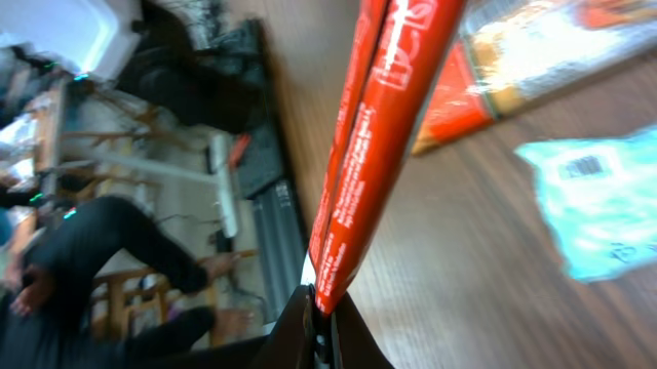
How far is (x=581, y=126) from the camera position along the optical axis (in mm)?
200

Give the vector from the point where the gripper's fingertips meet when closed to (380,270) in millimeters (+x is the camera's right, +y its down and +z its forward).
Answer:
(44, 35, 175)

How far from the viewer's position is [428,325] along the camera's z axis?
0.24 meters

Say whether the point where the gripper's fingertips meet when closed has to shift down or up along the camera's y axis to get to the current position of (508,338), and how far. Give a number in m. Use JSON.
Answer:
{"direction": "down", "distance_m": 0.061}

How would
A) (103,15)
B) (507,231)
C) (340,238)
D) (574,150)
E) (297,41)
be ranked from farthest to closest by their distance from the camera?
(297,41) > (103,15) > (507,231) > (574,150) > (340,238)

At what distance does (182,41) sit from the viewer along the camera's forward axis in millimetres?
278

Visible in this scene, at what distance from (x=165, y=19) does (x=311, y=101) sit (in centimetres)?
15.4

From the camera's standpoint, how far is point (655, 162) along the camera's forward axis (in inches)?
6.10

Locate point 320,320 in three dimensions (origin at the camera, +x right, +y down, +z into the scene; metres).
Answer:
(-0.001, 0.033, 0.081)

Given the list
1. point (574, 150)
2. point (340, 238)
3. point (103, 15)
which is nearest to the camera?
point (340, 238)

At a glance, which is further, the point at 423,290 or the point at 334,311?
the point at 423,290

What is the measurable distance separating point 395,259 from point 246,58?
0.27 m

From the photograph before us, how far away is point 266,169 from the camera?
1.123 ft

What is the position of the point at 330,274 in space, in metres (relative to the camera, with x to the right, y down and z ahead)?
(0.001, 0.021, 0.077)

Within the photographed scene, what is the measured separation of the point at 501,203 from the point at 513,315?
7.0 cm

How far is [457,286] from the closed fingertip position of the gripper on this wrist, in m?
0.17

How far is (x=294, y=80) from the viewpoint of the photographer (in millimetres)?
386

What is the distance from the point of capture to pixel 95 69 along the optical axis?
0.26 meters

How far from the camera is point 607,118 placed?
192mm

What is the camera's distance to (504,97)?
0.21 metres

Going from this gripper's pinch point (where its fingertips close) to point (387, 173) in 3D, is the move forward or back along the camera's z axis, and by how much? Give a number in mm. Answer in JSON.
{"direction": "back", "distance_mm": 31}

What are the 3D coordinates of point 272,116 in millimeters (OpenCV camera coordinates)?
(-58, -73, 364)

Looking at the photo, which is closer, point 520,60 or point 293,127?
point 520,60

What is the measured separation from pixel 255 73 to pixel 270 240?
0.608 ft

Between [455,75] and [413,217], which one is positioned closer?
[455,75]

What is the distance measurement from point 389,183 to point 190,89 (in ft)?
0.95

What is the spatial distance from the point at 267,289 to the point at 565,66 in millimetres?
291
